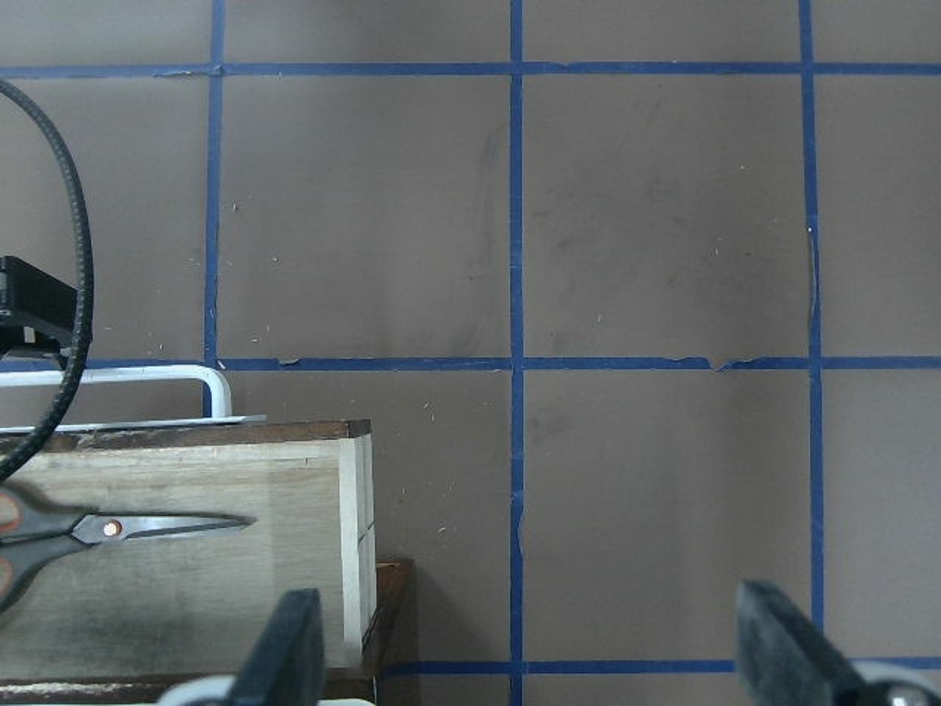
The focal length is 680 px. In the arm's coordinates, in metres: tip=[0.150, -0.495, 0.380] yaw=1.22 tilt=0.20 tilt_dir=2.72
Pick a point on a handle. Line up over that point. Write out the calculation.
Handle: at (21, 558)
Spot straight below the gripper: (487, 474)
Error right in the picture ≈ -0.244 m
Error up in the picture ≈ -0.022 m
Picture right, in the arm's axes = (cos(yaw), sin(yaw)) = (cos(1.22), sin(1.22)) = (0.344, 0.939)
Picture up, in the arm's axes = (-sin(yaw), cos(yaw)) = (-0.939, 0.344)
Move = error right · picture right + error up · picture up = -0.244 · (0.344, 0.939) + (-0.022) · (-0.939, 0.344) = (-0.063, -0.237) m
New position = tip + move = (0.150, -0.495) + (-0.063, -0.237) = (0.087, -0.732) m
Distance to move = √((-0.063)² + (-0.237)²) = 0.245 m
Lined up before the move (within 0.02 m)? 0.245 ≥ 0.02, so no
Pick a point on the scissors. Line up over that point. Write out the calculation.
Scissors: at (40, 530)
Spot straight below the gripper: (487, 474)
Error right in the picture ≈ -0.237 m
Error up in the picture ≈ -0.009 m
Picture right, in the arm's axes = (cos(yaw), sin(yaw)) = (cos(1.22), sin(1.22)) = (0.344, 0.939)
Picture up, in the arm's axes = (-sin(yaw), cos(yaw)) = (-0.939, 0.344)
Move = error right · picture right + error up · picture up = -0.237 · (0.344, 0.939) + (-0.009) · (-0.939, 0.344) = (-0.073, -0.226) m
New position = tip + move = (0.150, -0.495) + (-0.073, -0.226) = (0.077, -0.721) m
Distance to move = √((-0.073)² + (-0.226)²) = 0.237 m
Lined up before the move (within 0.02 m)? 0.237 ≥ 0.02, so no
